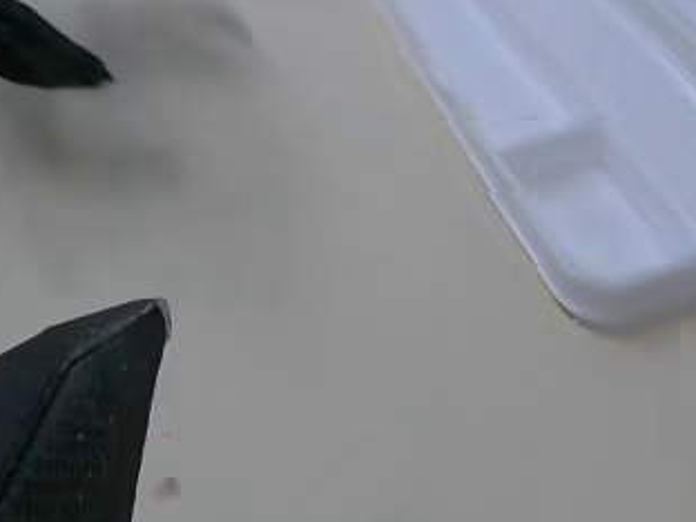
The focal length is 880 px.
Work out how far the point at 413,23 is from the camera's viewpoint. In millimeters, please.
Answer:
The point at 413,23 sits about 328 mm away.
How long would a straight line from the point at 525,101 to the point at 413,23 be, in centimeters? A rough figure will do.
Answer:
That's roughly 6 cm.
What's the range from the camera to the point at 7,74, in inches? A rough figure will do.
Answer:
Roughly 11 in.
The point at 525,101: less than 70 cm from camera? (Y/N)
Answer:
Y.
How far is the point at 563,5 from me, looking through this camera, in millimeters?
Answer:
Approximately 337 mm.
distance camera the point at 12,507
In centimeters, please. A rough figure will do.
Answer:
Depth: 6 cm.
